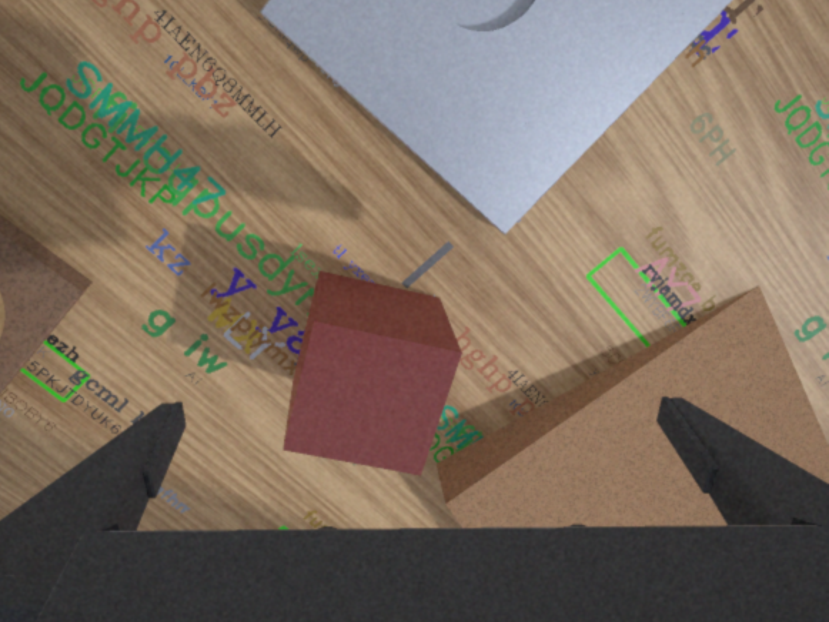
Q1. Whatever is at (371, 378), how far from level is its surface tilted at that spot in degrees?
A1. 0

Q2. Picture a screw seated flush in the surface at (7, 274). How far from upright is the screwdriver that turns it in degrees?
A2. 0

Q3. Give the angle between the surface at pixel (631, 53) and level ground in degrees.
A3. 0

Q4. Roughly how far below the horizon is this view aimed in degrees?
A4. 66

